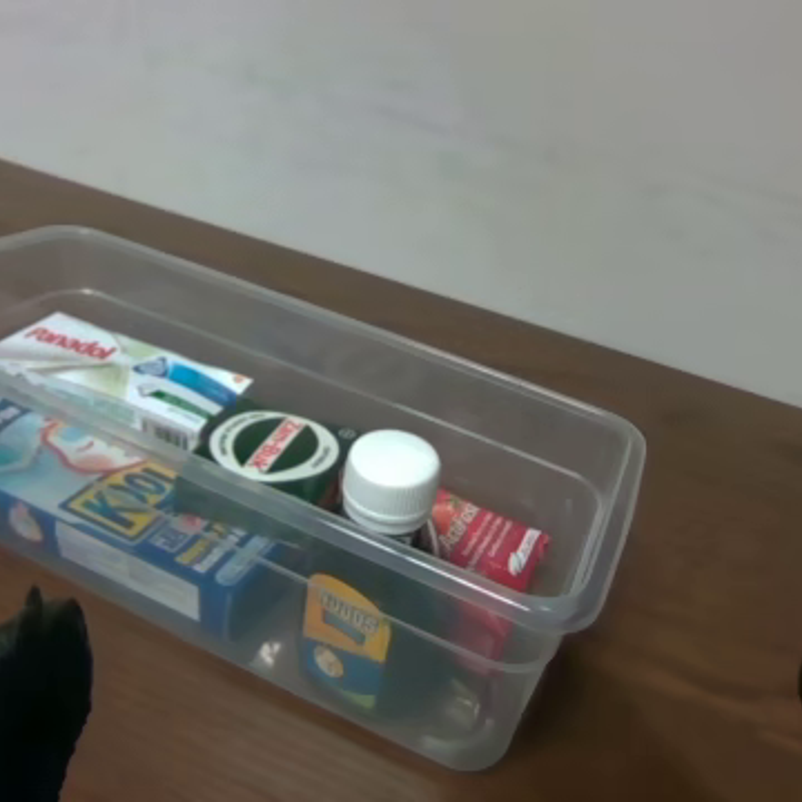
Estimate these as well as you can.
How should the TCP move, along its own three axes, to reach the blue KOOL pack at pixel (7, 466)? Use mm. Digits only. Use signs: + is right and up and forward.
(-178, -75, 180)
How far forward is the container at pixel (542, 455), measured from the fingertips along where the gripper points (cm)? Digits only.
21.7
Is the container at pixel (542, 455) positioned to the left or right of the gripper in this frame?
right
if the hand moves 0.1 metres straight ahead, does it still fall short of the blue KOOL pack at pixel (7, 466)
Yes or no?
yes
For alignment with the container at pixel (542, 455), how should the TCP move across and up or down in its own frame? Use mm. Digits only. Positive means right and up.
(43, -89)
